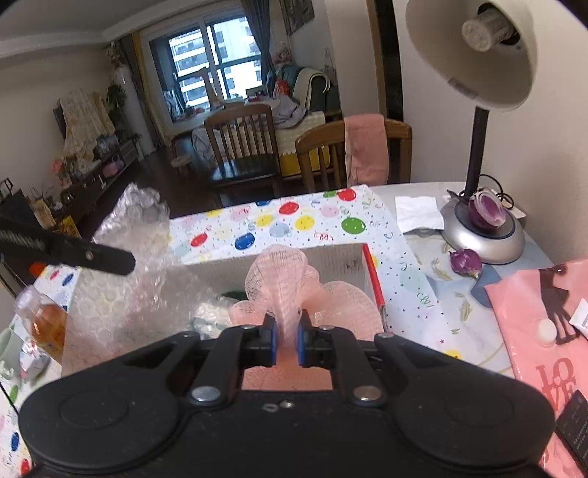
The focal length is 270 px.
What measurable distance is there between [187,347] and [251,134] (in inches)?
71.45

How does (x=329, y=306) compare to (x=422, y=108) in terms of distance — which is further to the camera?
(x=422, y=108)

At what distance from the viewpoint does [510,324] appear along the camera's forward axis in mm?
260

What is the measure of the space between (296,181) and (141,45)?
162.84 inches

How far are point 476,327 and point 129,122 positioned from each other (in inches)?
196.97

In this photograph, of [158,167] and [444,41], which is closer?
[444,41]

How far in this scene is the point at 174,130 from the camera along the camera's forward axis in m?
3.09

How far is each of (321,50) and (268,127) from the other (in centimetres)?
91.3

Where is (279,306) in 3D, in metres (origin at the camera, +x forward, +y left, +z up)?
(0.134, 0.005, -0.027)

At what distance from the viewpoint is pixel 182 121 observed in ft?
10.87

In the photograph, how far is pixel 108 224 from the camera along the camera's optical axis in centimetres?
16.8

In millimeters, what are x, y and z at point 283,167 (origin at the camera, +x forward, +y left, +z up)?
(1863, 44, 585)

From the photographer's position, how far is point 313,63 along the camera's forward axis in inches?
84.50

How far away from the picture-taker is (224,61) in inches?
147.37

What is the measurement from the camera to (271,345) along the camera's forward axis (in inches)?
3.78

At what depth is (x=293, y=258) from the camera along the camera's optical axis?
0.15 meters

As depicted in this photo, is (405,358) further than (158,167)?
No

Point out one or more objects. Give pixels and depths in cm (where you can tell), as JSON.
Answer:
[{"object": "purple onion", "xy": [466, 262], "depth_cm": 33.8}, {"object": "desk lamp", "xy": [478, 235], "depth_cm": 36.3}, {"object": "pink mesh bath pouf", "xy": [294, 291]}, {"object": "pink bag", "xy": [544, 324]}]
